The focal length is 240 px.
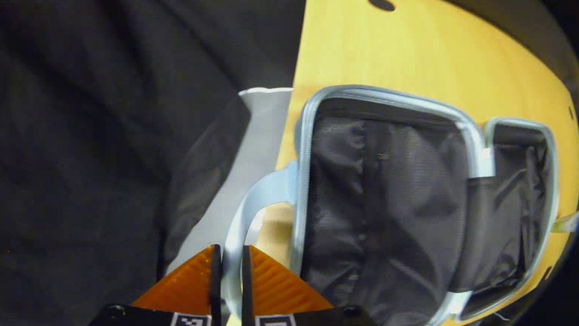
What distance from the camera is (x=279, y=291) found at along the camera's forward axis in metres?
0.086

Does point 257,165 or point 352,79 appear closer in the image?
point 352,79

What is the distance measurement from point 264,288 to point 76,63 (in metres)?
0.488

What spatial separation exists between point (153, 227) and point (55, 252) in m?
0.444

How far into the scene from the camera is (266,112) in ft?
3.446

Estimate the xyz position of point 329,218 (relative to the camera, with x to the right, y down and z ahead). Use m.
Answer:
(0.040, 0.060, 0.223)

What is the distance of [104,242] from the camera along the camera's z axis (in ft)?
1.404

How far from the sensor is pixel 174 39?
49.0 cm

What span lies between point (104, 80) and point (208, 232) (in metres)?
0.778

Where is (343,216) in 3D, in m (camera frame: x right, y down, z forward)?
(0.055, 0.060, 0.229)

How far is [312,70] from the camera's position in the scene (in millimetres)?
308

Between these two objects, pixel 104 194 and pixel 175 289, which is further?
pixel 104 194

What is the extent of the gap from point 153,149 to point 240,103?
45.8 centimetres

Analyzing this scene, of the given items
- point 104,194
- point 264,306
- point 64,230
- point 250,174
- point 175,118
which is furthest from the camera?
point 250,174

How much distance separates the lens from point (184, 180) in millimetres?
804

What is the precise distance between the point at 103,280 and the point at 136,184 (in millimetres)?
336

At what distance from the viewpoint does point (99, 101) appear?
1.185ft

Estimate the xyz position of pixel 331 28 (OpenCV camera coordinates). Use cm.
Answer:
(8.2, -24.0, 32.6)

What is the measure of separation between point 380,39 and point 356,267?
0.364m

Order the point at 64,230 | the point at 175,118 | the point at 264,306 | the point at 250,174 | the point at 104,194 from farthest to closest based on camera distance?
the point at 250,174, the point at 175,118, the point at 104,194, the point at 64,230, the point at 264,306

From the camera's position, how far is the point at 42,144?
9.02 inches

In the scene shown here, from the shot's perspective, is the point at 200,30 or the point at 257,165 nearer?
the point at 200,30

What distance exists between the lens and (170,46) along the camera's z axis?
49.1cm
